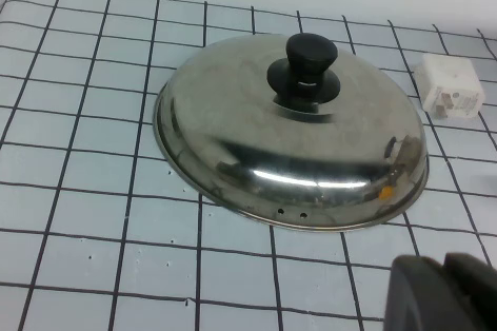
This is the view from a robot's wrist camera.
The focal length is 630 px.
Turn this picture through a half turn: is the white block near column 448, row 82 then on the left or right of it?
left
Which of the white block near column 448, row 82 or the lid near column 306, row 140 does not have the other one to its left, from the camera's view?
the lid
Compared with the white block near column 448, row 82, is the lid near column 306, row 140 the object that calls for a narrower grip from the robot hand?
no
Suppose the image is a map with north at the top. Is the lid near column 306, row 140 north of the white block near column 448, row 82?
no
